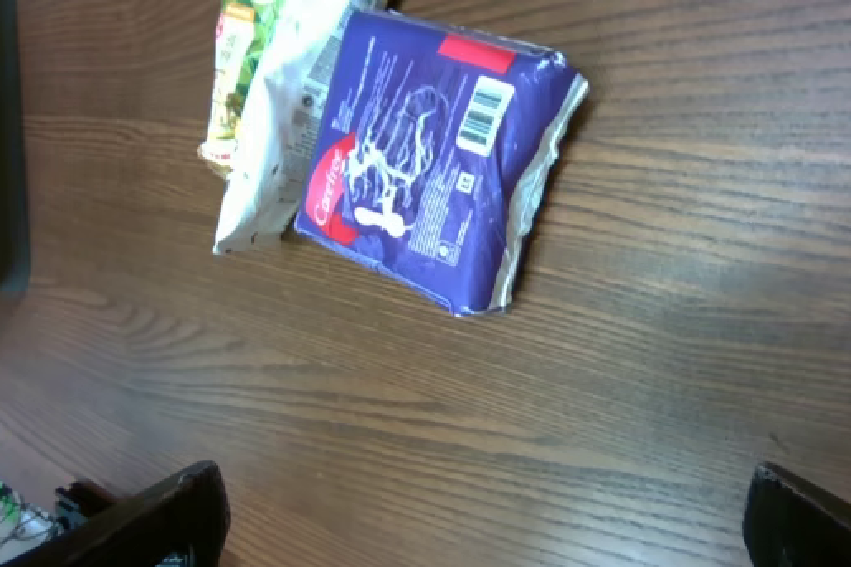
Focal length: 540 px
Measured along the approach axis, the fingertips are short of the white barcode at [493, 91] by 183mm.
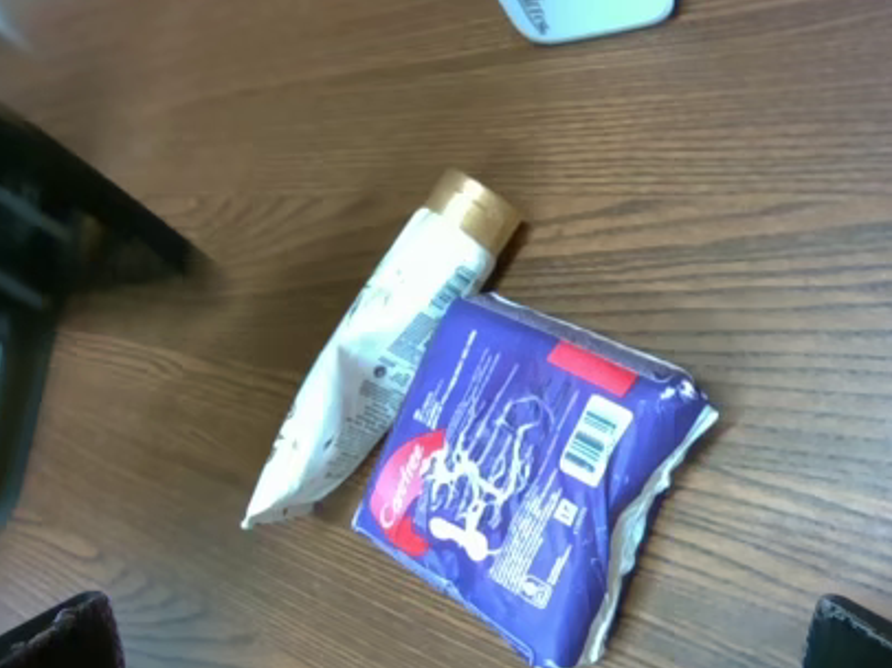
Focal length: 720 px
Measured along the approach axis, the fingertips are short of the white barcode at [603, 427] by 175mm.
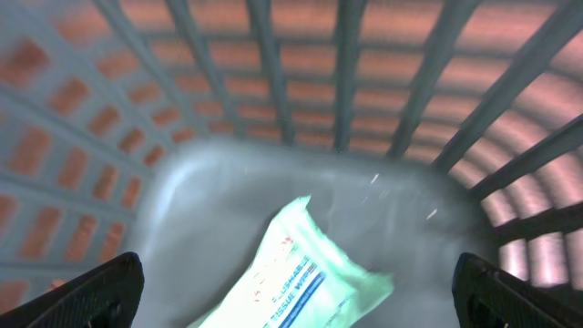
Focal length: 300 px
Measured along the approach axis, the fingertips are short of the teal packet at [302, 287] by 62mm.
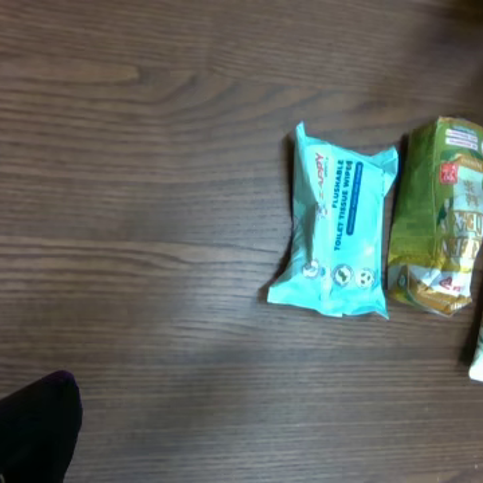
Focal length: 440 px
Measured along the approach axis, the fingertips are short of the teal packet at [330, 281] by 173mm.
